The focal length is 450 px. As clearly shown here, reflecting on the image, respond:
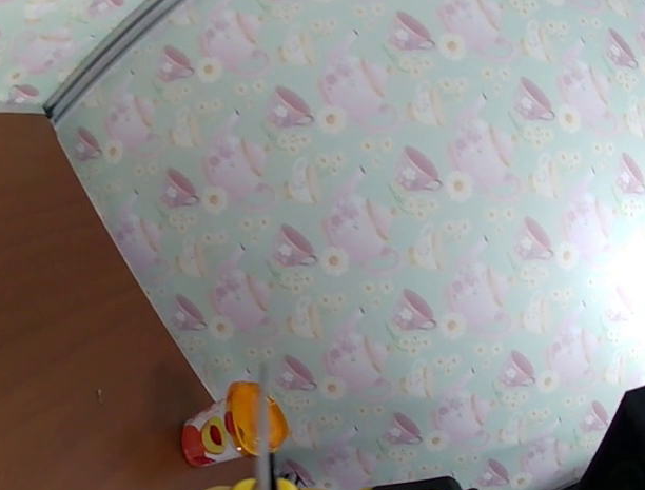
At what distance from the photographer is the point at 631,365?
1.830 feet

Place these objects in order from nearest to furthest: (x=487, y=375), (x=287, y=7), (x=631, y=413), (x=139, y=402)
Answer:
(x=631, y=413) → (x=139, y=402) → (x=287, y=7) → (x=487, y=375)

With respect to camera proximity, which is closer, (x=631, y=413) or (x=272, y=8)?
(x=631, y=413)

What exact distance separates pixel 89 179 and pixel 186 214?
18.8cm

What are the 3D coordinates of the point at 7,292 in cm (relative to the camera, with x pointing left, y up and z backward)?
(31.8, -4.3, -36.7)

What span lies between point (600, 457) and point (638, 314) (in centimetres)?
61.1

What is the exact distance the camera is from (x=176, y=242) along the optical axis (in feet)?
2.113

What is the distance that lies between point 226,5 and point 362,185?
33.0cm

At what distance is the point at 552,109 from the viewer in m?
0.531

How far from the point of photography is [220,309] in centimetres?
65.0

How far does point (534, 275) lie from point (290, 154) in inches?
14.97

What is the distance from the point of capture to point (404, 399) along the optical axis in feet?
2.055

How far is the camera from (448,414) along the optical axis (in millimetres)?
618

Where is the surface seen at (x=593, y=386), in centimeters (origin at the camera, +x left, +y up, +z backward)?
(-44.1, -20.8, -57.4)

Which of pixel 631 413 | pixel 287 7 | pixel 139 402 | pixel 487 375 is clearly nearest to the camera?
pixel 631 413

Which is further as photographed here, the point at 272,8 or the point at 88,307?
the point at 272,8

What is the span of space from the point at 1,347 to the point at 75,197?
0.894ft

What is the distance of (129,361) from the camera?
484mm

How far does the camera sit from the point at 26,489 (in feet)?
0.888

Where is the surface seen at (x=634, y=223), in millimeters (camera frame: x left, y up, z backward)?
(-474, 43, -531)

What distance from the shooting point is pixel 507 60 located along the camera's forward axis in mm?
531

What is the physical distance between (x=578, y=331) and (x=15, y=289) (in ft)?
2.406

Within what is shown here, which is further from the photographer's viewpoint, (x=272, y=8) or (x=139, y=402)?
(x=272, y=8)
